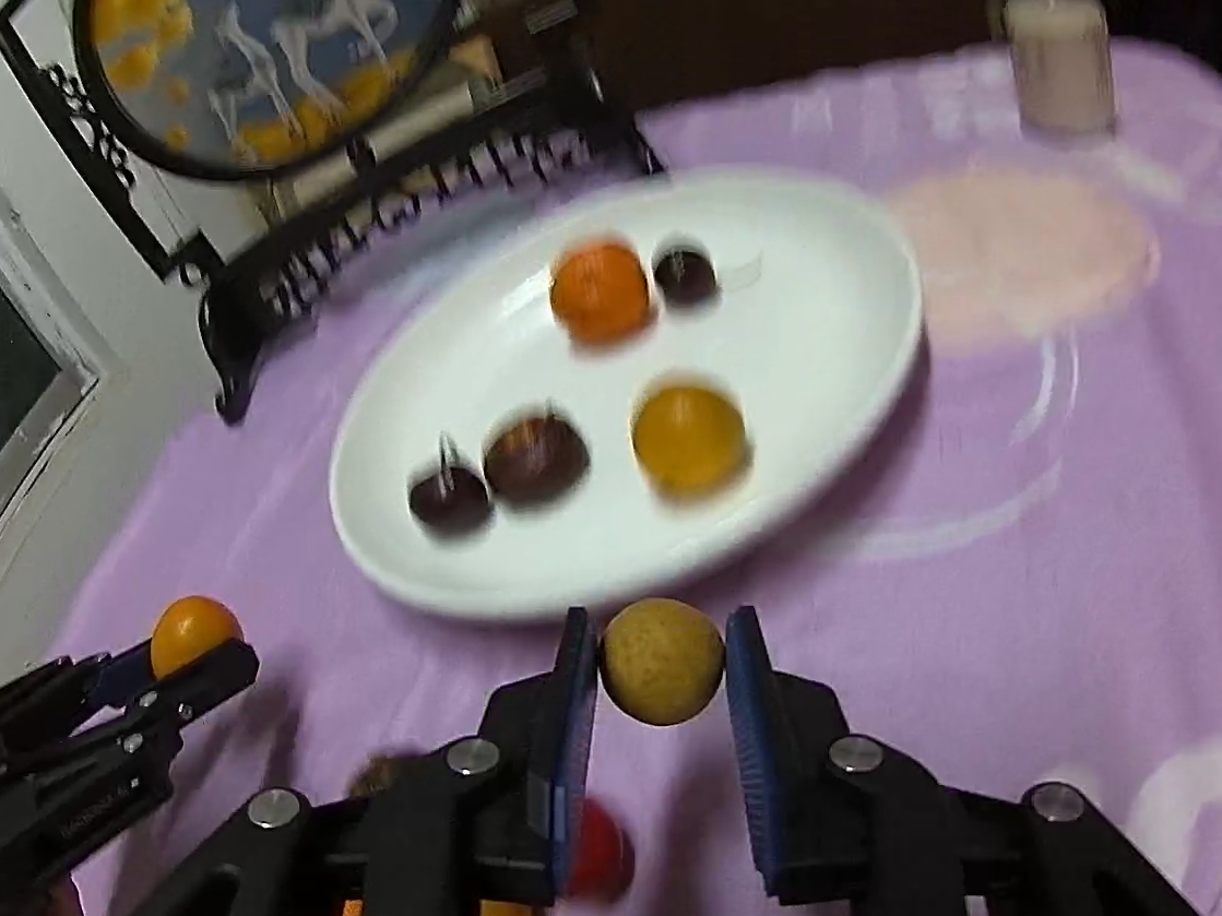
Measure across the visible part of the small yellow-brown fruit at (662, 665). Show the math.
Real span ≈ 2.4 cm
Edge pixels: (662, 598), (662, 726)
Apparent span = 726 - 598 = 128 px
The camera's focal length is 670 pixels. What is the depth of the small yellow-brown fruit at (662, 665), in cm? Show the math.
Distance = focal length · real span / apparent span = 670 · 2.4 / 128 = 12.6 cm
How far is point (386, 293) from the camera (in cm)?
49.5
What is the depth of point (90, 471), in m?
0.938
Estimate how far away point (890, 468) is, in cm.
21.1
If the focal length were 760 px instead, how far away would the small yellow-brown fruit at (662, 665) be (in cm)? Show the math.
Distance = focal length · real span / apparent span = 760 · 2.4 / 128 = 14.2 cm
